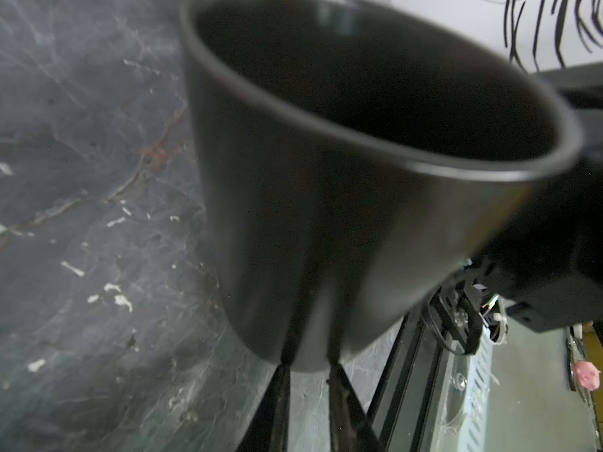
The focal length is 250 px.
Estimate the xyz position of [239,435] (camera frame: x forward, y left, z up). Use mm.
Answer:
(108, 26, -84)

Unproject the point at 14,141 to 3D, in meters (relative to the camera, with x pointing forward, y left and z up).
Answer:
(0.094, 0.102, 0.028)

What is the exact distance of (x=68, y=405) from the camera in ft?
0.27

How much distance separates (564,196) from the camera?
0.08m

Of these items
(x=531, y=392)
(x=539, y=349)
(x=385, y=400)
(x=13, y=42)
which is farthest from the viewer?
(x=539, y=349)

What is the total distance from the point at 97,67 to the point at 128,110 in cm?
2.0

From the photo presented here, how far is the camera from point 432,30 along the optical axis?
0.08 m

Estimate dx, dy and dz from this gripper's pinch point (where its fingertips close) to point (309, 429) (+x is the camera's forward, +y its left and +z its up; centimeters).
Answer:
(3.3, -0.2, -4.4)

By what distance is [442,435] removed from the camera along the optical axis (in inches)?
7.09

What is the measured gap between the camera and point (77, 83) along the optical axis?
0.11 m

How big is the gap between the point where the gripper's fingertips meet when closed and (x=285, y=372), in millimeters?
12

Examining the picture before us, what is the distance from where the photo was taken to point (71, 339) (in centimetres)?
8.8

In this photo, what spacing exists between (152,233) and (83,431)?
6.6 cm

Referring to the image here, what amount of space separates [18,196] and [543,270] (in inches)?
7.47

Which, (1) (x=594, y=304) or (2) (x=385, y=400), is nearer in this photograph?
(1) (x=594, y=304)

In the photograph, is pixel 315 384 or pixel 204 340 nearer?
pixel 204 340

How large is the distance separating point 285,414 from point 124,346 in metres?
0.07

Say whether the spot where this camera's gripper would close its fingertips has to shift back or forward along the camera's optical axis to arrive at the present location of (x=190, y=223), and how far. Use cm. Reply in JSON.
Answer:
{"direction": "forward", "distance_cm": 2.9}

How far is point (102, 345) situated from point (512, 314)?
16.3 cm

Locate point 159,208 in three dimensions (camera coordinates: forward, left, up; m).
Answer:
(0.116, 0.064, 0.007)

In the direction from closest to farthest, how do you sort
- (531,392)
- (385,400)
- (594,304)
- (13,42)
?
(594,304) → (13,42) → (385,400) → (531,392)

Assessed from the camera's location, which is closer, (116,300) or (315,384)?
(116,300)

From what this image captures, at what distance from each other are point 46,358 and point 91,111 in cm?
9.0

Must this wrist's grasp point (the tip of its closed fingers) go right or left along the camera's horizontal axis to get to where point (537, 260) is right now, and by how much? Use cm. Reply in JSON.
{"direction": "right", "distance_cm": 9.1}

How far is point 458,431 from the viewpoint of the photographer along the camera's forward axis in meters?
0.19

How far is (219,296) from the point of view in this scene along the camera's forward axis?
120 millimetres

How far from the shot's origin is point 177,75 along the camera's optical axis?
0.14 metres
